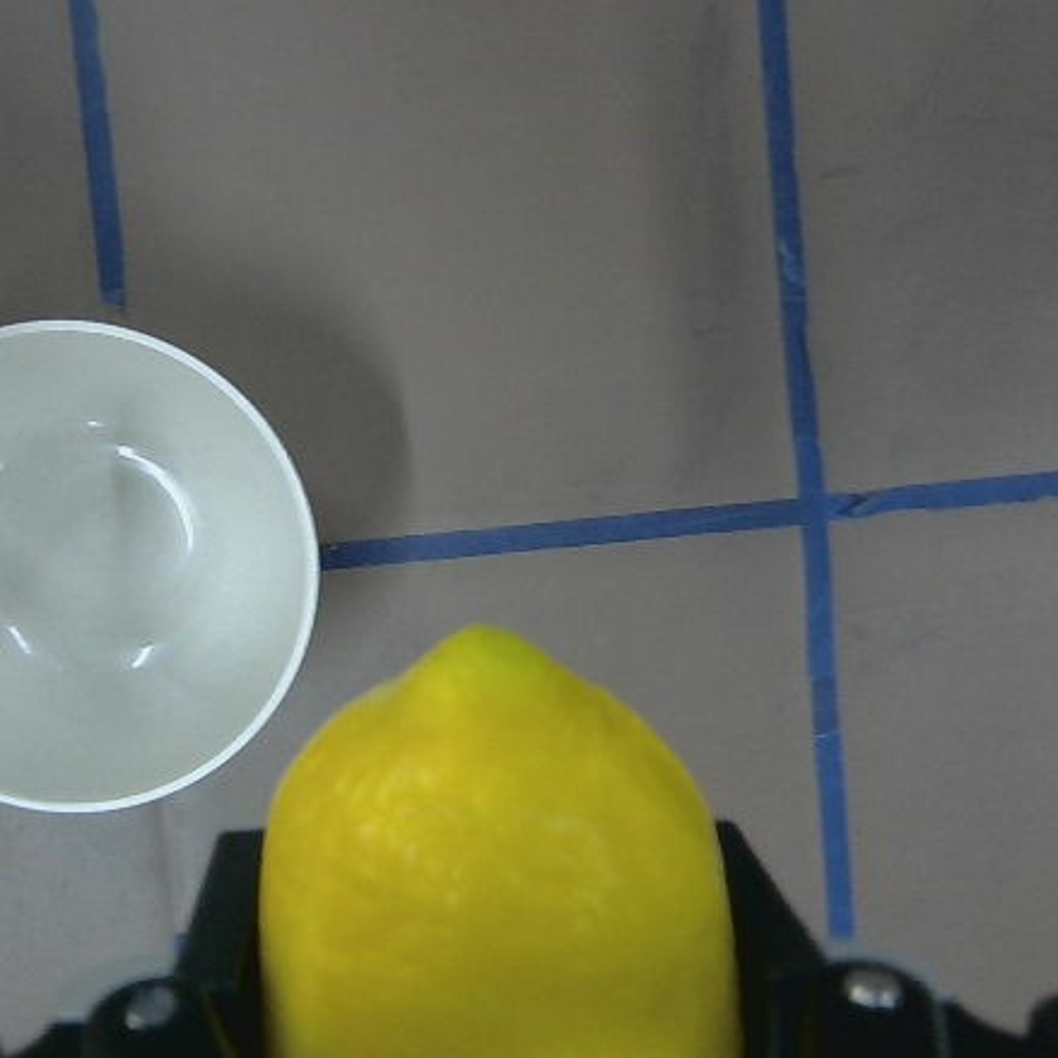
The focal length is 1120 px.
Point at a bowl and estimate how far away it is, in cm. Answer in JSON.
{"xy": [73, 562], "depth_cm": 41.2}
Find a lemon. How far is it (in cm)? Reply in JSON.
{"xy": [495, 863], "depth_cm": 12.1}
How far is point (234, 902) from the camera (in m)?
0.13
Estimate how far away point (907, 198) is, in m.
0.40
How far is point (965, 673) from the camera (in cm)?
41.7
